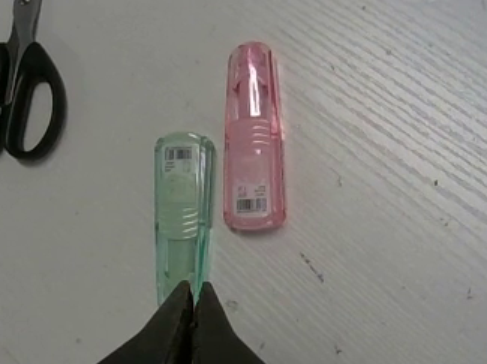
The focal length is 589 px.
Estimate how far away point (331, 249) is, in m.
0.255
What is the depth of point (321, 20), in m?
0.264
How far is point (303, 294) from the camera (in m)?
0.257
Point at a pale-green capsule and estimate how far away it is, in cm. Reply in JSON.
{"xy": [185, 204], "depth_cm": 26.4}
